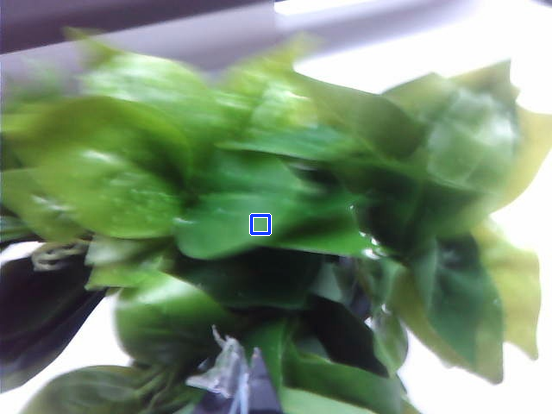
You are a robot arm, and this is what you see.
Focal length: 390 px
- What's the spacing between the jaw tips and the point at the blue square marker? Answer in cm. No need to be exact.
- 4 centimeters
